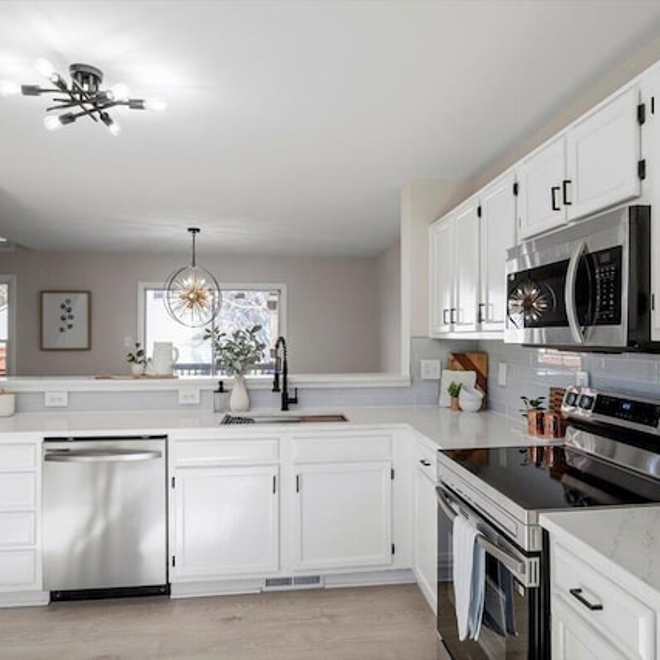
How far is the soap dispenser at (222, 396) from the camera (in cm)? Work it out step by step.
Edge pixels: (221, 380), (221, 412)
Real size ≈ 19.5 cm
Apparent size = 412 − 380 = 32 px
Focal length ≈ 540 px
Depth = focal length × real size / apparent size = 540 × 19.5 / 32 = 329.1 cm
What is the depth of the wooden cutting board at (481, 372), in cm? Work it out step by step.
Edge pixels: (481, 350), (482, 408)
Real size ≈ 36.4 cm
Apparent size = √((482 − 481)² + (408 − 350)²) = 58 px
Depth = focal length × real size / apparent size = 540 × 36.4 / 58 = 338.9 cm
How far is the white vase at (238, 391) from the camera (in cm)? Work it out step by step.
Edge pixels: (239, 374), (238, 412)
Real size ≈ 22.5 cm
Apparent size = √((239 − 238)² + (412 − 374)²) = 38 px
Depth = focal length × real size / apparent size = 540 × 22.5 / 38 = 319.7 cm
